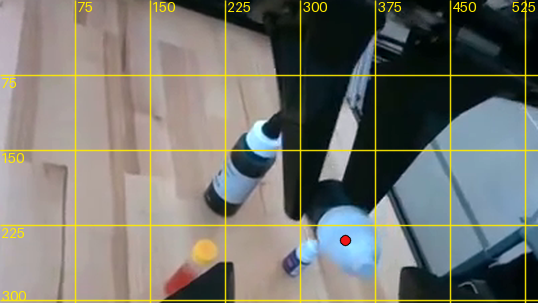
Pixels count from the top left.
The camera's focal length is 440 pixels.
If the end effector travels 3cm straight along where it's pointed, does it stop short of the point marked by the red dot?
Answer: no
